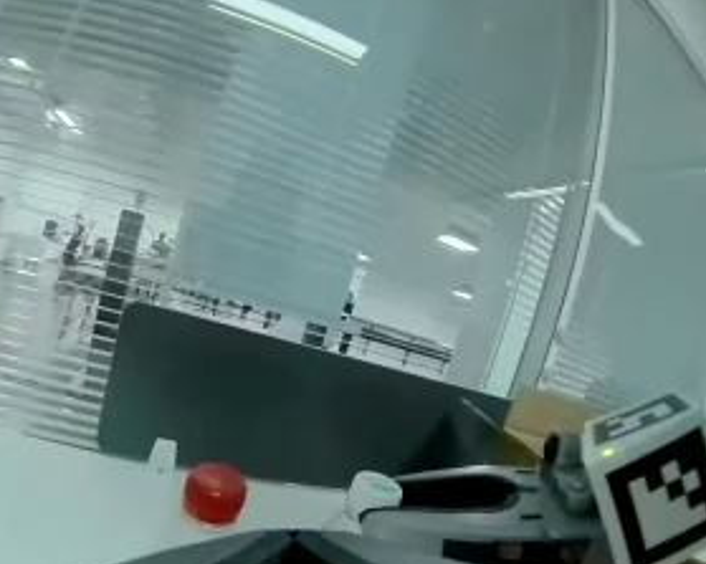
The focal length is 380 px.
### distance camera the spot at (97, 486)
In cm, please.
38.7 centimeters

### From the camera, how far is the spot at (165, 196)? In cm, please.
54.8 centimeters

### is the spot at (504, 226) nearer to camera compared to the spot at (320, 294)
No

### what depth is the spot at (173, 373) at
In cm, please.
49.9 centimeters

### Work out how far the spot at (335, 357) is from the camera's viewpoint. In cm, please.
60.4 centimeters

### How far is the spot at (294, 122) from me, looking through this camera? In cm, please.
62.7 centimeters

